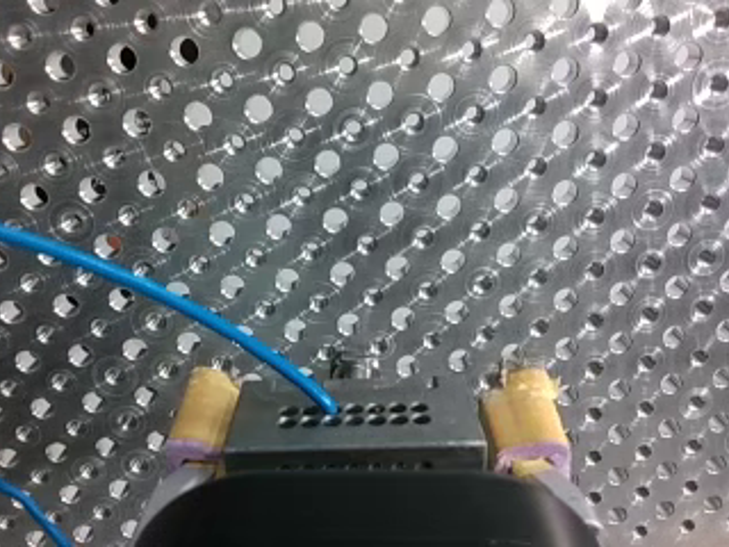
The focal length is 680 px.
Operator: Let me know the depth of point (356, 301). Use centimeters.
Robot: 24.9 cm
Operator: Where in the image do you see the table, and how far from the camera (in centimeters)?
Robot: (579, 172), 23.6 cm
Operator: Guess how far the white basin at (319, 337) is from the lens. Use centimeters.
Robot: not in the image
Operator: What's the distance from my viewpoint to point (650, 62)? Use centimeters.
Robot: 22.5 cm
